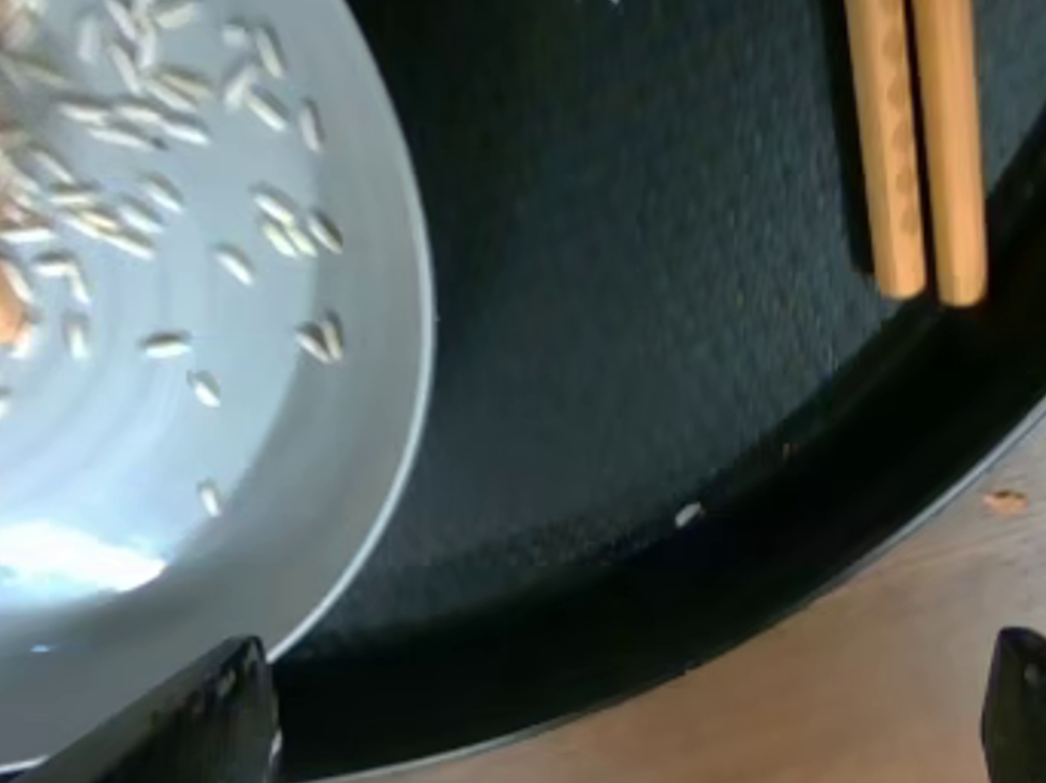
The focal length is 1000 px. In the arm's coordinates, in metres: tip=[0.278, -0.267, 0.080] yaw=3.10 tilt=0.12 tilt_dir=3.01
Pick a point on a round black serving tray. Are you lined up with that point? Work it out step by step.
Round black serving tray: at (668, 307)
Where the gripper would land: (577, 313)
Offset right in the picture: about 0.016 m
Offset up in the picture: about 0.000 m
Picture right, in the arm's axes = (cos(yaw), sin(yaw)) = (cos(3.10), sin(3.10)) = (-0.999, 0.042)
Picture up, in the arm's axes = (-sin(yaw), cos(yaw)) = (-0.042, -0.999)
Move = offset right * picture right + offset up * picture up = 0.016 * (-0.999, 0.042) + 0.000 * (-0.042, -0.999) = (-0.016, 0.001) m
New position = tip + move = (0.278, -0.267) + (-0.016, 0.001) = (0.262, -0.266) m
Distance to move = sqrt((-0.016)^2 + 0.001^2) = 0.016 m
Lined up (within 0.02 m)? 0.016 < 0.02, so yes
